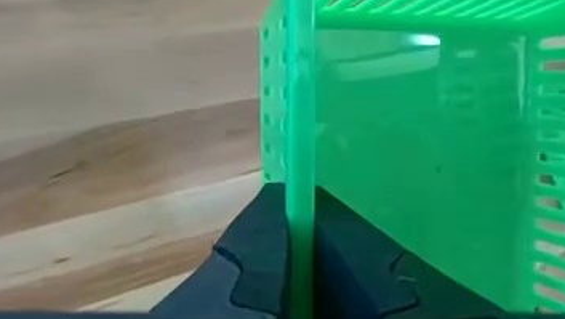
Please tell me the depth of the spot at pixel <74, 71> as seen from the camera. Answer in millimetres. Format: JSON
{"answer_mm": 264}
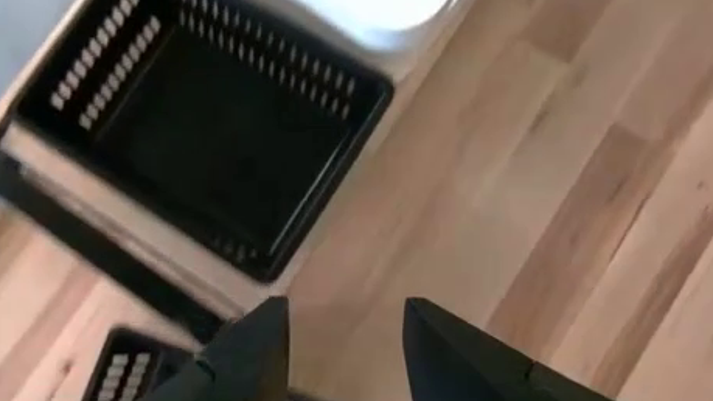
Please tell me the depth of the spot at pixel <316, 247> as seen from the camera. Answer in millimetres. Format: JSON
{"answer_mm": 326}
